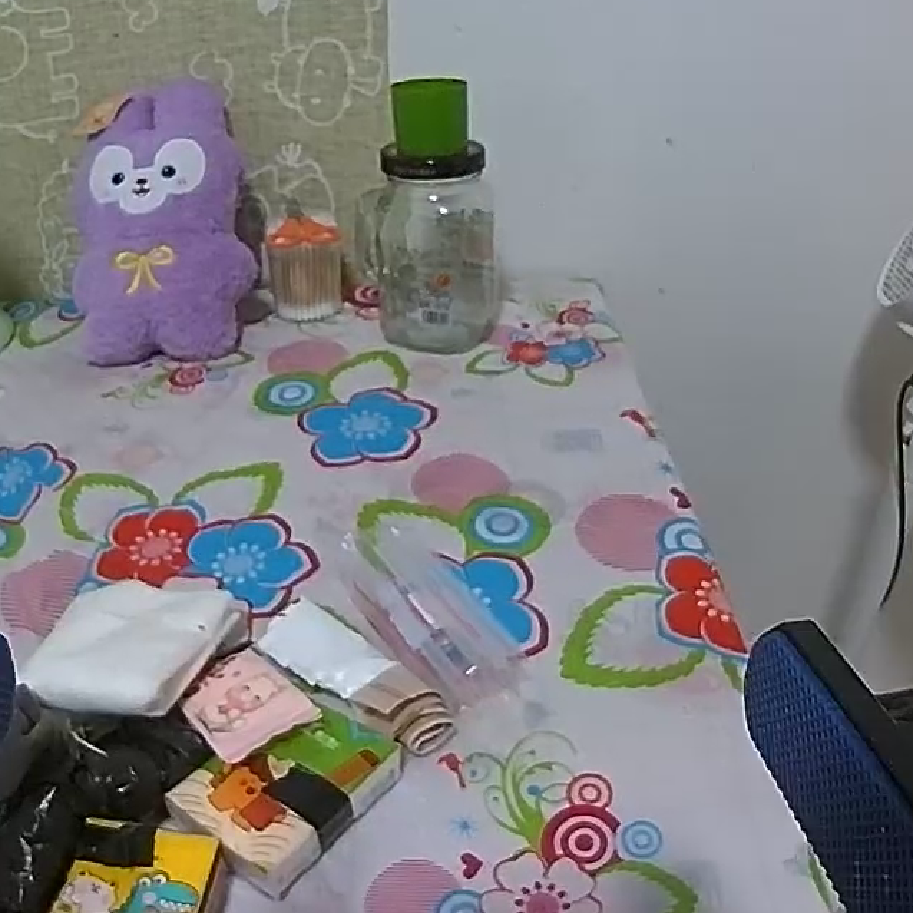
Can you confirm whether the purple plush is narrower than 50mm? Format: JSON
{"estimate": false}

is the purple plush down or up from the white soft cloth seen at column 134, row 645 in the photo? one word answer
Format: JSON
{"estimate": "up"}

If a person carried the purple plush to the white soft cloth seen at column 134, row 645, would they be moving it farther from the camera or closer to the camera? Format: JSON
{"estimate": "closer"}

To get the purple plush to the horizontal middle of the wrist-camera image, which way does it need to be moved sideways? Format: JSON
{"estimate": "right"}

Give the horizontal direction the white soft cloth seen at column 134, row 645 has to move in to be centred in the image. Format: JSON
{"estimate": "right"}

